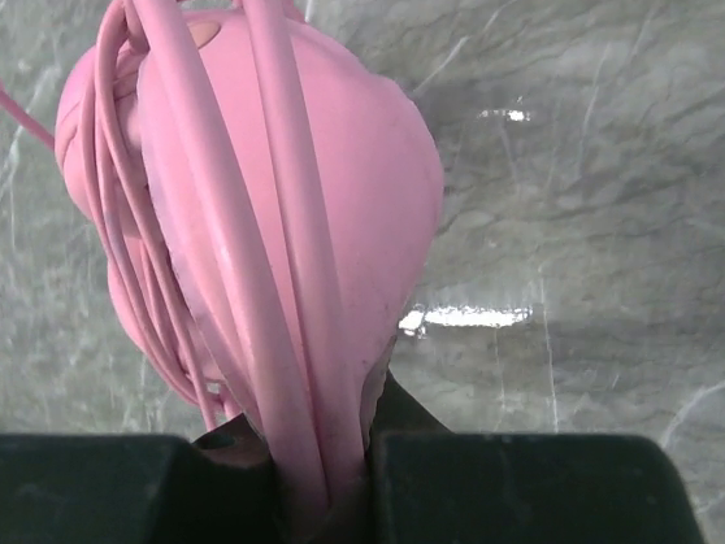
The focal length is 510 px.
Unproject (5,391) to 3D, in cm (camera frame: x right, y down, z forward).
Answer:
(-34.0, 11.4, 48.1)

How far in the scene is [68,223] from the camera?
0.382m

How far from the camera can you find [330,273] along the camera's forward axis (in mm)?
72

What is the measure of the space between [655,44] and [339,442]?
0.189 metres

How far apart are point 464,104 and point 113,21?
14.3cm

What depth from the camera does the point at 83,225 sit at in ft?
1.224

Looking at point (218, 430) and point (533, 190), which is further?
point (533, 190)

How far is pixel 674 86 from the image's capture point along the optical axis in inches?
7.18

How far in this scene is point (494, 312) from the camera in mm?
229

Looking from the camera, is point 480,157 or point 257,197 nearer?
point 257,197

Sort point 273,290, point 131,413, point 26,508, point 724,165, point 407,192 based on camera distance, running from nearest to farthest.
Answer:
point 26,508, point 273,290, point 407,192, point 724,165, point 131,413

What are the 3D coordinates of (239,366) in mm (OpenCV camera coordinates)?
(-17, 13, 70)

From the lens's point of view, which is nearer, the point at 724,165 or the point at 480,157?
the point at 724,165

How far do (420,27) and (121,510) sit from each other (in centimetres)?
23.3

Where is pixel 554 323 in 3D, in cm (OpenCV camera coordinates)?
(8.2, 2.2, 21.7)

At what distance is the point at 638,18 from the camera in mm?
185

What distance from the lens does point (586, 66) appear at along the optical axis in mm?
196

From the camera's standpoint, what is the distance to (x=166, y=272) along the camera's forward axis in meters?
0.164

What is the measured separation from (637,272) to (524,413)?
7.9 centimetres

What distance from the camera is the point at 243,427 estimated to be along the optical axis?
0.081 m

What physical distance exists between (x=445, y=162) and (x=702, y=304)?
0.382ft

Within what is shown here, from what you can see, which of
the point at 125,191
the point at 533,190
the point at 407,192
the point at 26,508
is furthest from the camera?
the point at 533,190

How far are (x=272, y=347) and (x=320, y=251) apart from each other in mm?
15
